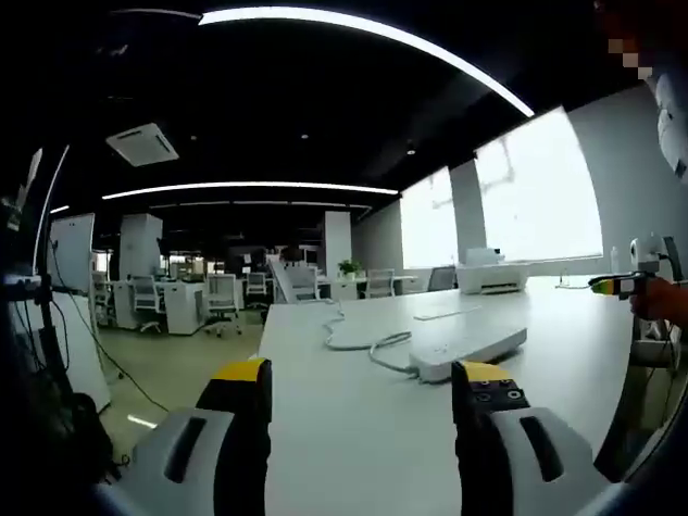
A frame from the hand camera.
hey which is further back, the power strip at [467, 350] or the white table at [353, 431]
The power strip
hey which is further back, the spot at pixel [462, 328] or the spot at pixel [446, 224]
The spot at pixel [446, 224]
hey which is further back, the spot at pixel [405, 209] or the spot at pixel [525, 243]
The spot at pixel [405, 209]
